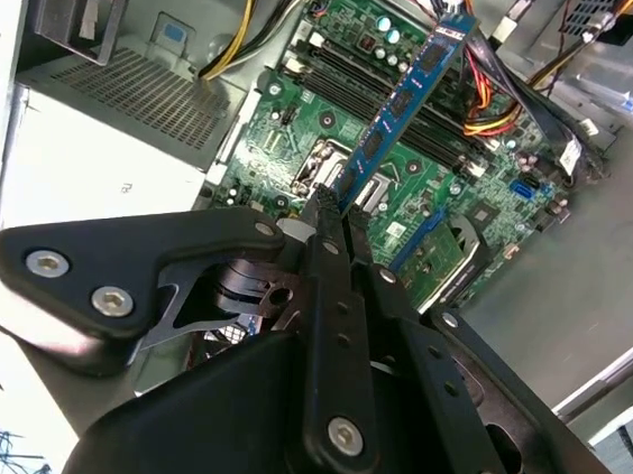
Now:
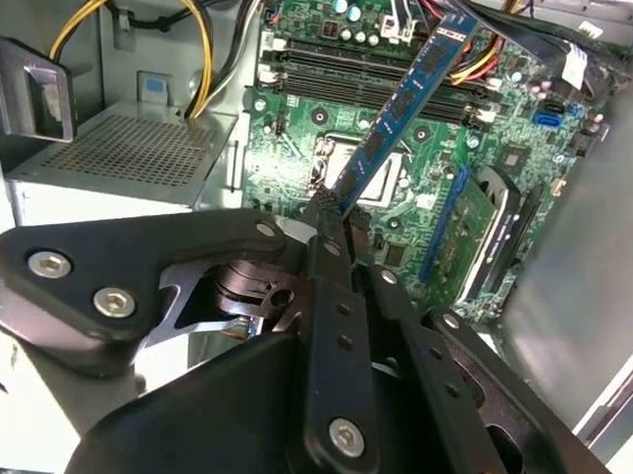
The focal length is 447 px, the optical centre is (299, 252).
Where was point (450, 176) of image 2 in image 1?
[426, 213]
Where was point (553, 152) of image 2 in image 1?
[517, 220]
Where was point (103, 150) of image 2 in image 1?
[112, 81]
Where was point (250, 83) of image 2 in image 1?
[272, 65]
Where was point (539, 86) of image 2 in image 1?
[526, 159]
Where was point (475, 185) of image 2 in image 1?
[447, 228]
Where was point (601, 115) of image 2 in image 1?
[565, 201]
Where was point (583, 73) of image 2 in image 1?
[575, 162]
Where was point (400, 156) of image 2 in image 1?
[388, 181]
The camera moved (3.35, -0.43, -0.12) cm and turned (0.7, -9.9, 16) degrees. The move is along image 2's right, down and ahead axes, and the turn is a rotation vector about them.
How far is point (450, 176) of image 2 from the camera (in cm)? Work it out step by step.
Match in image 1: (426, 213)
Lens distortion: small
Corrected for the turn = (426, 213) rotated by (-0.7, 9.9, -16) degrees = (497, 169)
Parallax in x = 497 − 450 = 47 px
Pixels from centre = 497 − 299 = 198 px
Depth = (focal length × move right − pixels from centre × move ahead) ÷ parallax = (447 × 3.35 − 198 × (-0.12)) ÷ 47 = (1497.45 − (-23.76)) ÷ 47 = 1521.21 ÷ 47 = 32.4 cm
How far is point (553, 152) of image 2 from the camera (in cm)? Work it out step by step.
Match in image 1: (517, 220)
Lens distortion: small
Corrected for the turn = (517, 220) rotated by (-0.7, 9.9, -16) degrees = (602, 146)
Parallax in x = 602 − 553 = 49 px
Pixels from centre = 602 − 299 = 303 px
Depth = (focal length × move right − pixels from centre × move ahead) ÷ parallax = (447 × 3.35 − 303 × (-0.12)) ÷ 49 = (1497.45 − (-36.36)) ÷ 49 = 1533.81 ÷ 49 = 31.3 cm
